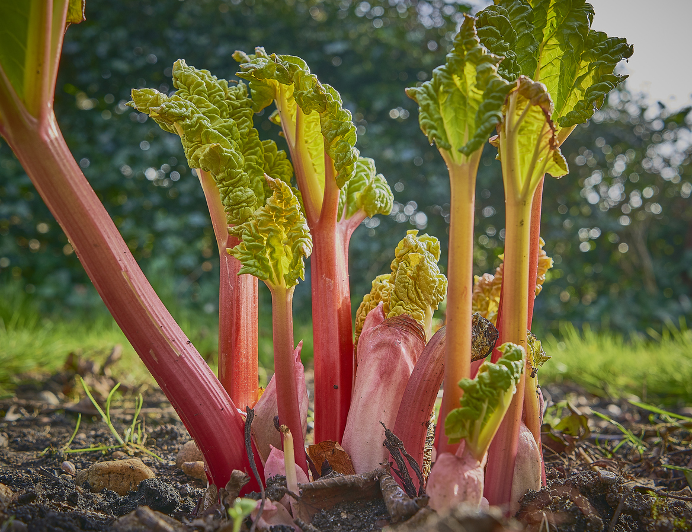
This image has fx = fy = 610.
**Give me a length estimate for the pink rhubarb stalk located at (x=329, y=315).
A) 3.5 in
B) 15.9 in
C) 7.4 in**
C)

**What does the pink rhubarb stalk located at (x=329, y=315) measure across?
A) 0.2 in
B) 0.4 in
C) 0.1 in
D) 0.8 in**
D)

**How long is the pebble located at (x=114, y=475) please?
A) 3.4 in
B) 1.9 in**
B)

